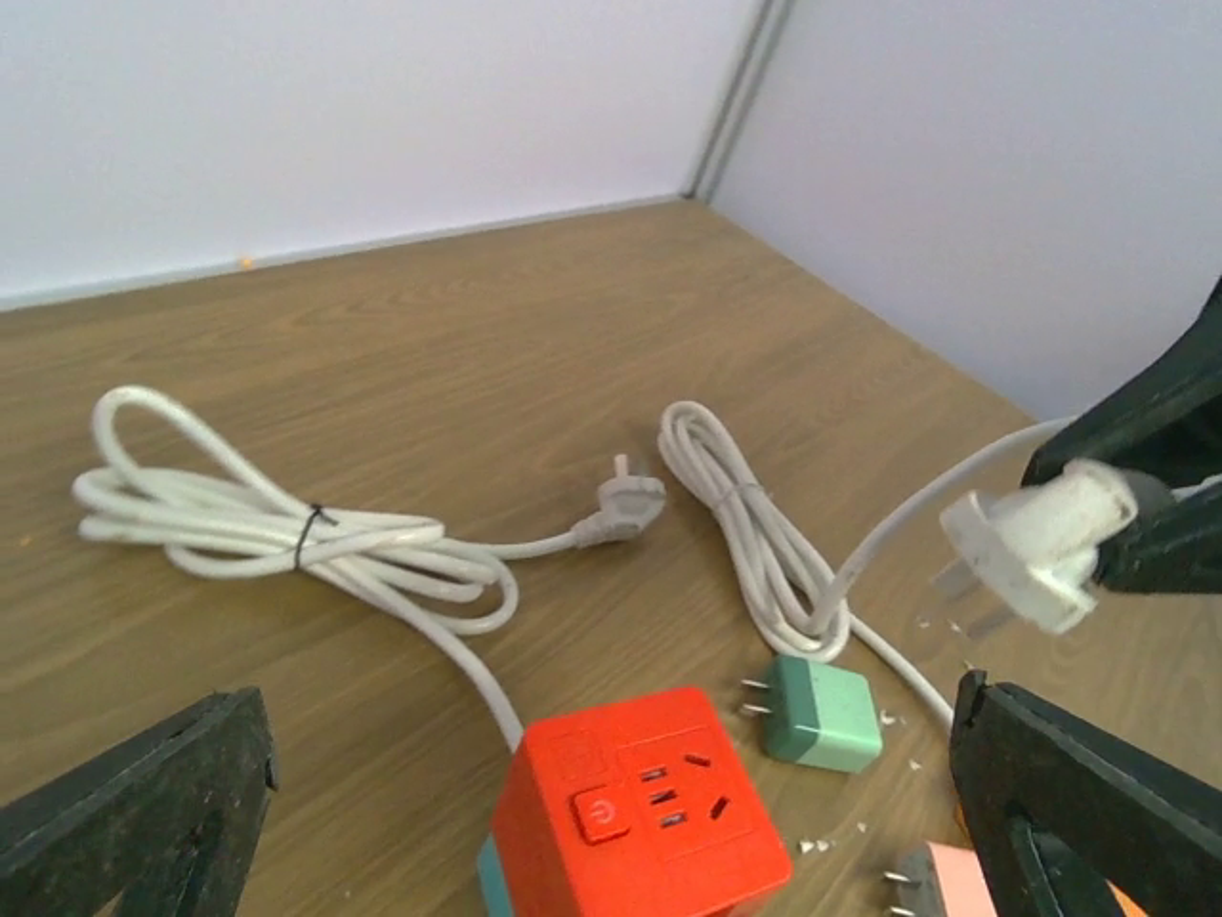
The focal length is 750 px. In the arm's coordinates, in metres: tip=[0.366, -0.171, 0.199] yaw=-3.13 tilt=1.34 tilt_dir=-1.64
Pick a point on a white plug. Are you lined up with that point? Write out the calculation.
White plug: at (1028, 543)
Where the gripper would land if lowered straight down: below the image
Error right in the image ≈ 0.080 m
Error up in the image ≈ 0.048 m
Image right, in the arm's axes = (cos(yaw), sin(yaw)) = (cos(-3.13), sin(-3.13)) = (-1.000, -0.012)
Image up, in the arm's axes = (-sin(yaw), cos(yaw)) = (0.012, -1.000)
Move = error right × image right + error up × image up = 0.080 × (-1.000, -0.012) + 0.048 × (0.012, -1.000) = (-0.079, -0.049) m
Target = tip + move = (0.366, -0.171) + (-0.079, -0.049) = (0.287, -0.220) m
Length of the move = √((-0.079)² + (-0.049)²) = 0.093 m
Lined up (within 0.02 m)? 0.093 ≥ 0.02, so no
